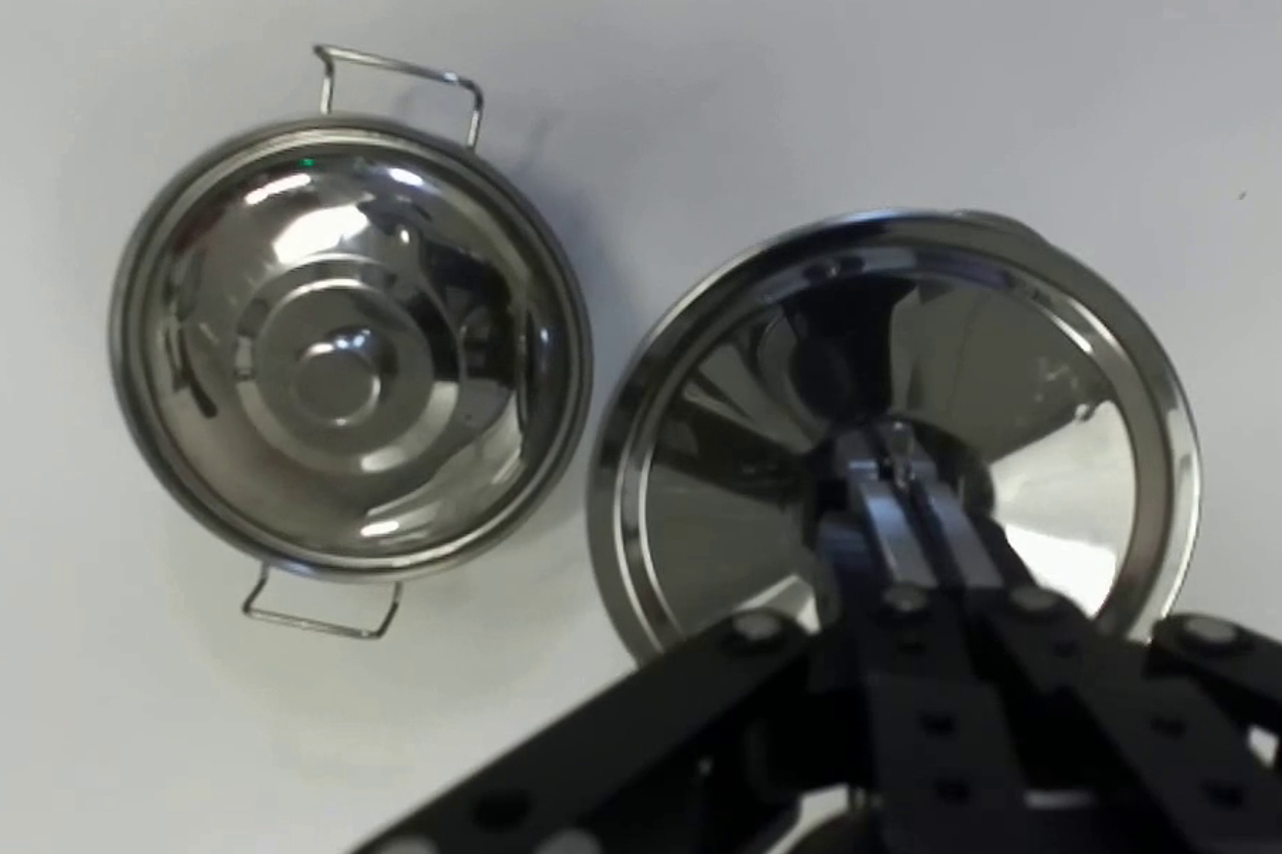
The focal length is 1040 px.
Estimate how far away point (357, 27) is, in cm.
24.0
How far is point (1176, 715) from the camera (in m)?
0.100
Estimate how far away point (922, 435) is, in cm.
18.1
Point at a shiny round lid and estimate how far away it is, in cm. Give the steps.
Pixel: (353, 333)
Edges: (114, 346), (588, 346)
Size in the image = 588 - 114 = 474 px
Real size ≈ 9.8 cm
Distance from the camera = focal length × real size / size in the image = 1040 × 9.8 / 474 = 21.5 cm
